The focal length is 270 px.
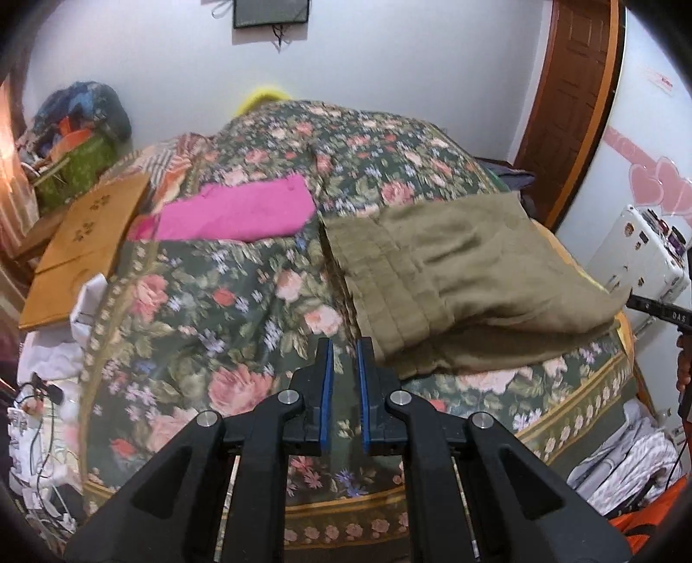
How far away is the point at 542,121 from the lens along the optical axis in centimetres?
148.0

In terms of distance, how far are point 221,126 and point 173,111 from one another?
1.095 ft

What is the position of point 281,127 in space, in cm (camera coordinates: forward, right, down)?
(61.6, -17.8, -40.7)

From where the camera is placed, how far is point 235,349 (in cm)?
22.7

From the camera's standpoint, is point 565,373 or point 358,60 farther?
point 358,60

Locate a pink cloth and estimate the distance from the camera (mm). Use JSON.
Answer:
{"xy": [238, 215], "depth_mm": 359}

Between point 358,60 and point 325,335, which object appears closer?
point 325,335

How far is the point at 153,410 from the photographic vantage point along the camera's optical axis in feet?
0.512

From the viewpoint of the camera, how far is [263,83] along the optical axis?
1.149 meters

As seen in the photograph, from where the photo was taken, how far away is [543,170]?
5.456 ft

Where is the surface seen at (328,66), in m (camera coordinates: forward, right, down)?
(1.177, -0.116, -1.233)

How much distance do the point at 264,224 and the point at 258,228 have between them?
0.46 inches

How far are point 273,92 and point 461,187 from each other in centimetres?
133.0

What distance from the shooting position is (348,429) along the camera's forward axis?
156 millimetres

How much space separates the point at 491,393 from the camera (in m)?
0.181

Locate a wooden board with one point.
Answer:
(87,243)

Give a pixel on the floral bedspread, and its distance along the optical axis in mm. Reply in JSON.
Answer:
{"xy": [208, 312], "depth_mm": 241}

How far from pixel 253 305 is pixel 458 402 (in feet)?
0.711

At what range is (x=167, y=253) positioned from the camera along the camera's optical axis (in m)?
0.282

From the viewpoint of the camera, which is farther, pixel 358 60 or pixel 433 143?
pixel 358 60
